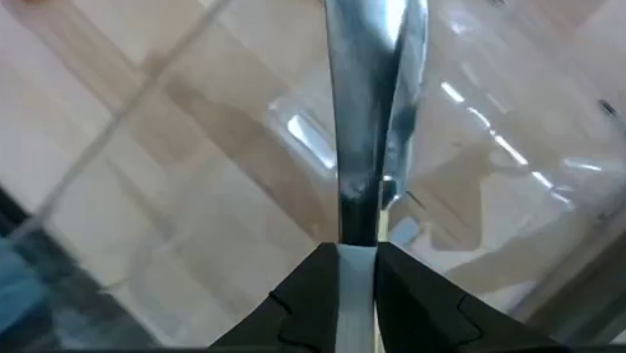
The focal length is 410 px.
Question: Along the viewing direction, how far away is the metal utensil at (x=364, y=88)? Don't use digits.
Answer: Eleven centimetres.

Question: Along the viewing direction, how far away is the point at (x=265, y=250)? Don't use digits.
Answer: Twenty-two centimetres.

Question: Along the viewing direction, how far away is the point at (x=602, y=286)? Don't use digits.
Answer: Twenty centimetres.

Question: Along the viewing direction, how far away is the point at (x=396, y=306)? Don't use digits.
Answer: Nine centimetres.

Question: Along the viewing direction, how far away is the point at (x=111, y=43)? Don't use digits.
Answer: Twenty-three centimetres.

